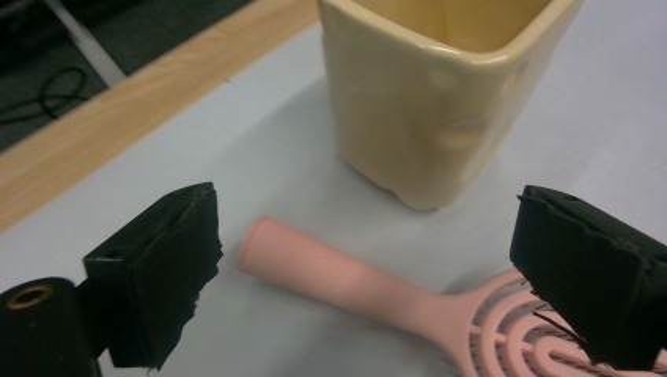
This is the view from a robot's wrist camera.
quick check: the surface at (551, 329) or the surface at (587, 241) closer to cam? surface at (587, 241)
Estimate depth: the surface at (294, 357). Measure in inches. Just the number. 6.6
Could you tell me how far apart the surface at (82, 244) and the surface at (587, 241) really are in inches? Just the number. 9.7
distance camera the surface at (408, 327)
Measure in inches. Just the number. 6.0
